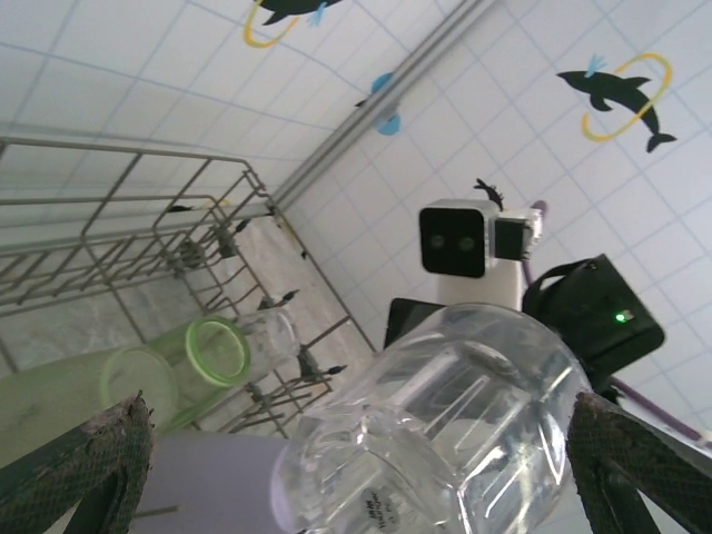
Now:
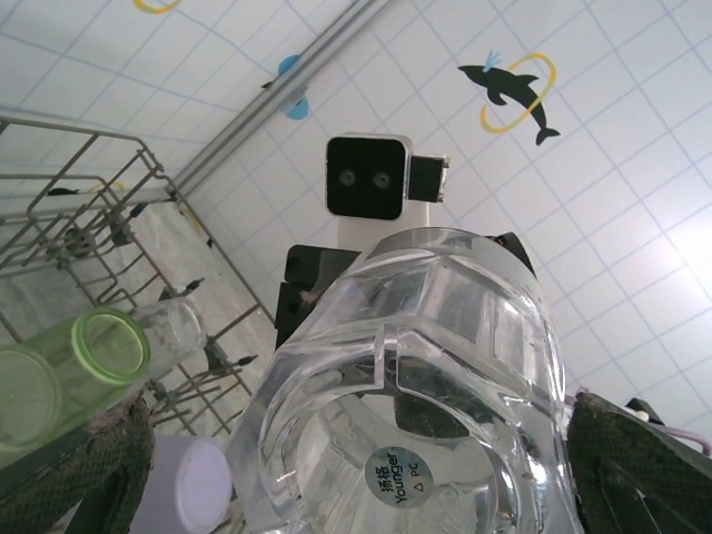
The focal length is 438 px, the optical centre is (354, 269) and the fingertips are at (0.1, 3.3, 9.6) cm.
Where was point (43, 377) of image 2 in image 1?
[164, 375]
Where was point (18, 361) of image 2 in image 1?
[144, 360]
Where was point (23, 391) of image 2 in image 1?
[148, 386]
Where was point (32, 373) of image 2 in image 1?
[155, 371]
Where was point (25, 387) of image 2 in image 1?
[149, 383]
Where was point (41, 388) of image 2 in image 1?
[162, 385]
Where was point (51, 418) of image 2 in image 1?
[169, 412]
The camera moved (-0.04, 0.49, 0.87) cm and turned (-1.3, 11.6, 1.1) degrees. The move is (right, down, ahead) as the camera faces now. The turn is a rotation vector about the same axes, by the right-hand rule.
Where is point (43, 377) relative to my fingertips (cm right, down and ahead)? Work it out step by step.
Match in image 1: (164, 375)
Lens distortion: small
Without the rotation = (164, 375) rotated by (1.3, -11.6, -1.1) degrees = (51, 381)
Shift in x = 51 - 43 = 8 px, too small to triangulate
Estimated depth: about 24.7 cm
Right of the camera: about -17.8 cm
Down from the camera: about 6.2 cm
Offset = (right, down, depth) - fingertips = (-17.8, 6.2, 24.7) - (0.1, 3.3, 9.6) = (-17.9, 2.9, 15.1) cm
Is that point where the fingertips would close? no
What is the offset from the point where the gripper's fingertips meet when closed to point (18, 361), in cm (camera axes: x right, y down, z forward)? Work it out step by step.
Match in image 1: (144, 360)
Lens distortion: small
Without the rotation = (144, 360) rotated by (1.3, -11.6, -1.1) degrees = (25, 366)
Shift in x = 25 - 18 = 7 px, too small to triangulate
Estimated depth: about 24.5 cm
Right of the camera: about -19.1 cm
Down from the camera: about 5.2 cm
Offset = (right, down, depth) - fingertips = (-19.1, 5.2, 24.5) - (0.1, 3.3, 9.6) = (-19.2, 1.9, 14.9) cm
Is that point where the fingertips would close? no
